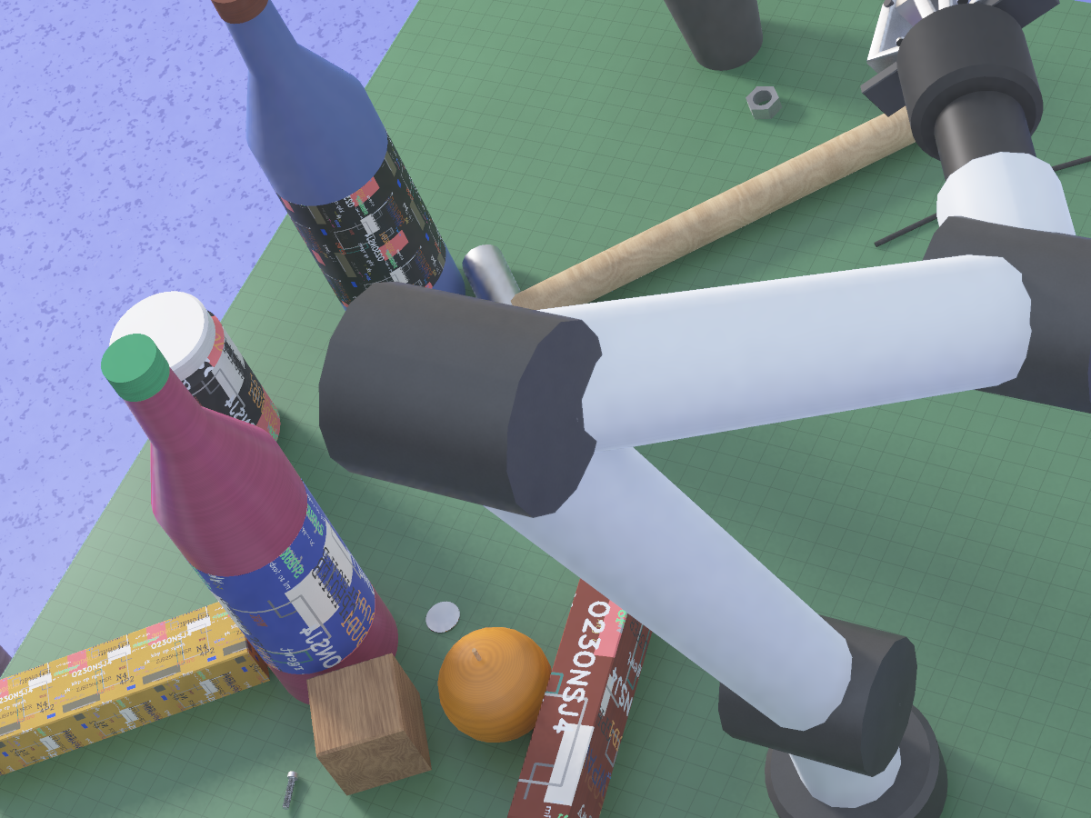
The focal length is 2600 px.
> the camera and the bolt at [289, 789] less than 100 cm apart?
No.
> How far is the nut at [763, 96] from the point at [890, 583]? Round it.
38 cm.
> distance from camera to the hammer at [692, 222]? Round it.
161 cm.
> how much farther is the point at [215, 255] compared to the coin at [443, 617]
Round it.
148 cm.
